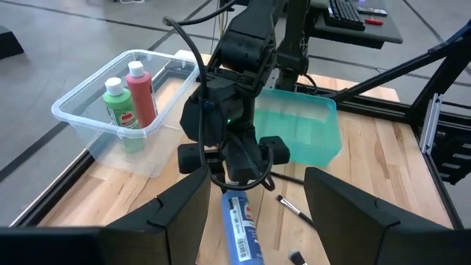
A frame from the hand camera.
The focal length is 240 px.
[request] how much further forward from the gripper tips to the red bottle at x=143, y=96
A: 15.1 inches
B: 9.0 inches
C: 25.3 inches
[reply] A
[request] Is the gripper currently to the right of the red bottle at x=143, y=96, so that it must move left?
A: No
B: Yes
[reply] B
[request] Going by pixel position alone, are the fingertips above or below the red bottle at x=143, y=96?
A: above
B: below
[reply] B
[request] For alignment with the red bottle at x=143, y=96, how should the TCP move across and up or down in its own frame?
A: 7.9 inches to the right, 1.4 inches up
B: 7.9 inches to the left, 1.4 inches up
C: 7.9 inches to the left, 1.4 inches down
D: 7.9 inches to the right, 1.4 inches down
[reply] C
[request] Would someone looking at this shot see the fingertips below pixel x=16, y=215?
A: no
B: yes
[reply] A
